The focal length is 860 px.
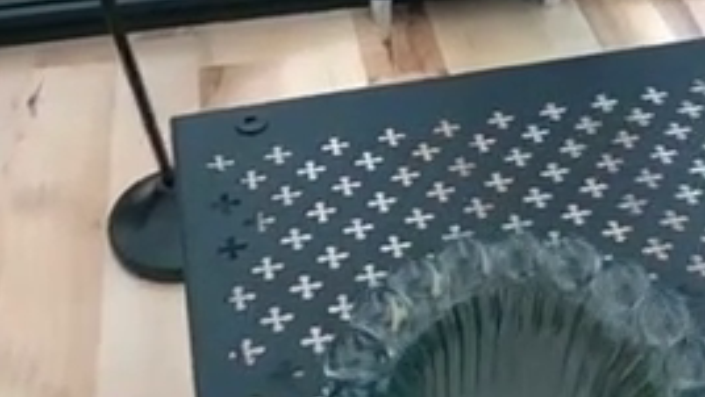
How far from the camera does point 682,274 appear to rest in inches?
7.99

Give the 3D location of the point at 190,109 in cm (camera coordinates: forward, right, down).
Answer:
(47.5, -8.5, -4.7)

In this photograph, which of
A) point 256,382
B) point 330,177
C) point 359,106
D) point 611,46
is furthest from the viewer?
point 611,46

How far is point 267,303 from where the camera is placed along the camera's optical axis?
0.668ft

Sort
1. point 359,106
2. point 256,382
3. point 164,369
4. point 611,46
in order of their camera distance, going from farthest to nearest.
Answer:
1. point 611,46
2. point 164,369
3. point 359,106
4. point 256,382

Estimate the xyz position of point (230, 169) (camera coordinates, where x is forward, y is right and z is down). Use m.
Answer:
(0.237, -0.032, -0.007)

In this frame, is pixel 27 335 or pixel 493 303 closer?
pixel 493 303

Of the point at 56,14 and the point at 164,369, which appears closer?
the point at 164,369

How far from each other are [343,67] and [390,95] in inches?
9.52

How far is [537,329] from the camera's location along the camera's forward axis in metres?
0.089

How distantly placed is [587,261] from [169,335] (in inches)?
11.89

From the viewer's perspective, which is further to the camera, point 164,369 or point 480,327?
point 164,369

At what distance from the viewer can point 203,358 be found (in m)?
0.194

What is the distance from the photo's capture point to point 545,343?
90mm

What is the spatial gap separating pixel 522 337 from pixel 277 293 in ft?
0.398

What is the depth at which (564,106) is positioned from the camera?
249mm

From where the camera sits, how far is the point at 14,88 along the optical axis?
0.497m

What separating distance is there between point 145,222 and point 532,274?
334 millimetres

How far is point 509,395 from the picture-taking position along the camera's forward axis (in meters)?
0.093

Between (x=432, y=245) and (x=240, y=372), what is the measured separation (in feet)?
0.188

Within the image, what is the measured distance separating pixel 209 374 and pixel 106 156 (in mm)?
284

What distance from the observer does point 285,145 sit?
9.57 inches

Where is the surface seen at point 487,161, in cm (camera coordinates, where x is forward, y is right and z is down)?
(23.4, 3.8, -1.0)
